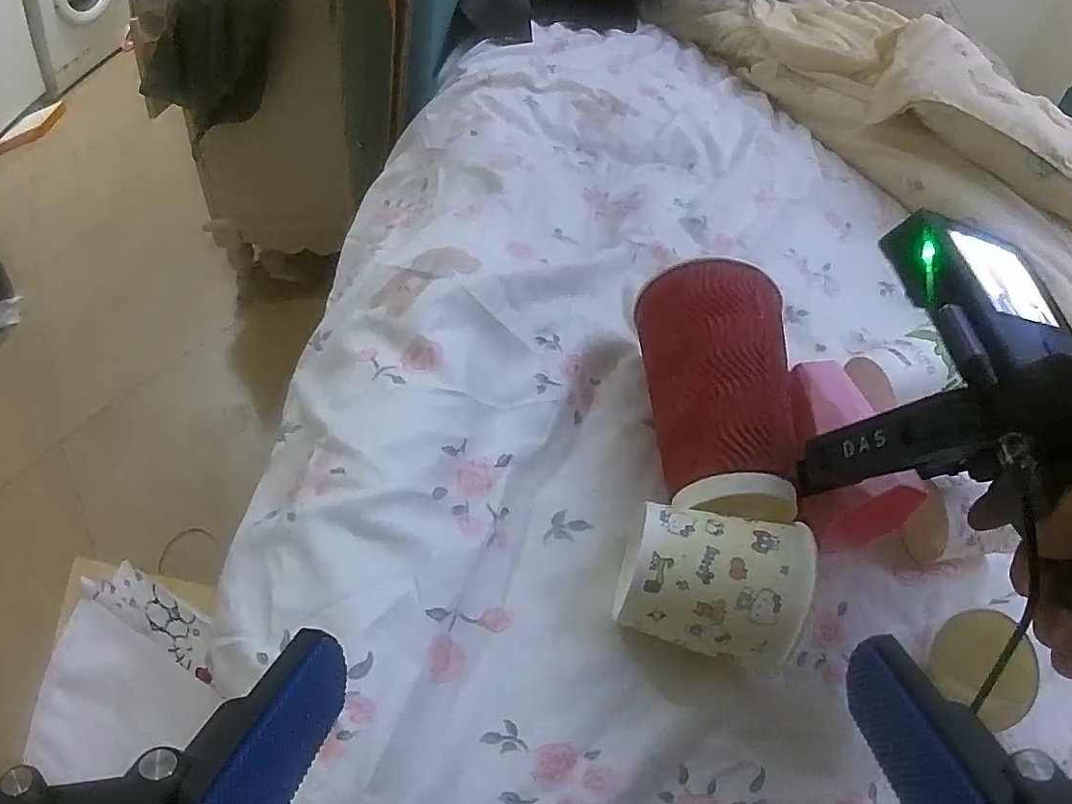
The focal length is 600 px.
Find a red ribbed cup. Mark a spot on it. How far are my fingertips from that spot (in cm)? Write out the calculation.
Where the fingertips would meet: pixel (593, 622), depth ≈ 13.1 cm
Red ribbed cup: pixel (711, 316), depth ≈ 27.6 cm
Ahead = object depth − fingertip depth = 27.6 − 13.1 = 14.5 cm
Right of the fingertips ≈ 5.7 cm
Down from the fingertips ≈ -10.7 cm
Distance = √(ahead² + right² + down²) = √(14.5² + 5.7² + (-10.7)²) = 18.9 cm
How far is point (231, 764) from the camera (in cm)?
6.6
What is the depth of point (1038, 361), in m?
0.14
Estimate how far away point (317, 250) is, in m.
0.83
